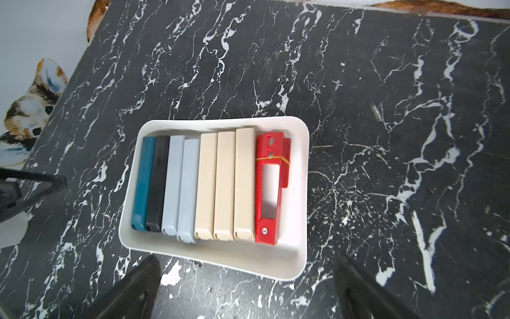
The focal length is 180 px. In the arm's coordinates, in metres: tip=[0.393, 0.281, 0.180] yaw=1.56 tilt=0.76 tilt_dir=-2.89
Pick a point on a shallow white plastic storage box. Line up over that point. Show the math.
Shallow white plastic storage box: pixel (220, 257)
Where the gripper would land: (276, 233)
Gap right in the picture ≈ -0.078 m
Gap up in the picture ≈ -0.031 m
Picture right, in the arm's axes = (cos(yaw), sin(yaw)) = (cos(1.56), sin(1.56)) = (0.011, 1.000)
Picture up, in the arm's axes = (-sin(yaw), cos(yaw)) = (-1.000, 0.011)
Move = gap right · picture right + gap up · picture up = -0.078 · (0.011, 1.000) + (-0.031) · (-1.000, 0.011) = (0.030, -0.078) m
Target = tip + move = (0.393, 0.281) + (0.030, -0.078) = (0.423, 0.203) m
Distance to move = √(0.030² + (-0.078)²) = 0.084 m
Lined up to begin with (within 0.02 m)? 0.084 ≥ 0.02, so no
